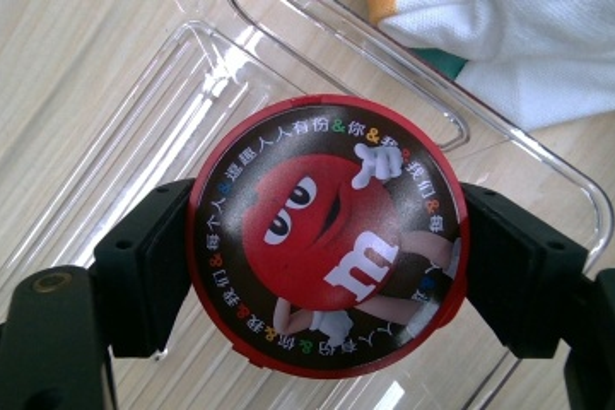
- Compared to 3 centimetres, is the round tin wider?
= Yes.
